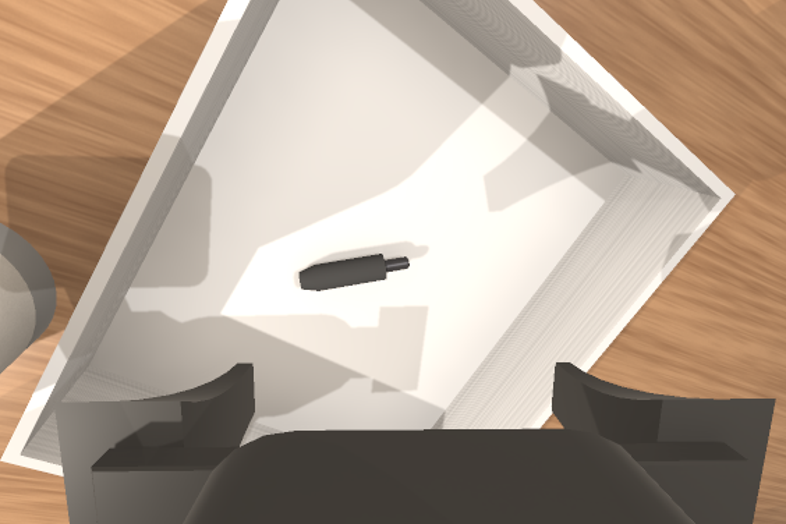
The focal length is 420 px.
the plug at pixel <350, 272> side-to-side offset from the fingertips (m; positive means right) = -0.019
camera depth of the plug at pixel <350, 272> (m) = 0.176
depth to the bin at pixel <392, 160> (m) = 0.174
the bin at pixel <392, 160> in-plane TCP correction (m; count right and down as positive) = [-0.001, -0.067]
